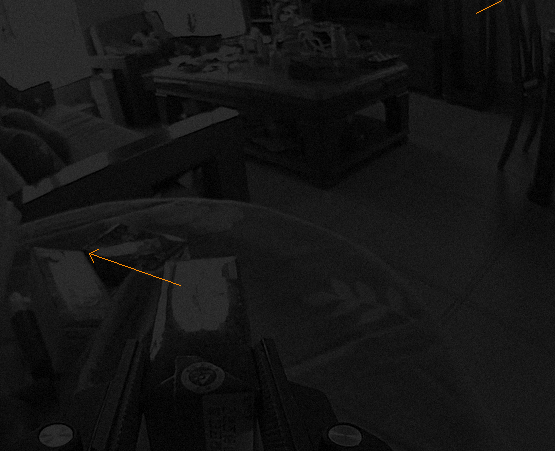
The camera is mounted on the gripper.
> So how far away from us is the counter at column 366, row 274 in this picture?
1.1 feet
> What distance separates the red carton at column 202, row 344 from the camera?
0.4 feet
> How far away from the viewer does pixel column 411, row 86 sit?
10.4 feet
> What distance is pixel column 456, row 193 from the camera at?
6.1 feet
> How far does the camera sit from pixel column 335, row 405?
0.8 feet
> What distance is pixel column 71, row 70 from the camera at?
10.5 feet
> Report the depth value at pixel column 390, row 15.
10.6 feet
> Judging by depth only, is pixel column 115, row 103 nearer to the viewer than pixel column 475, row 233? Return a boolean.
false
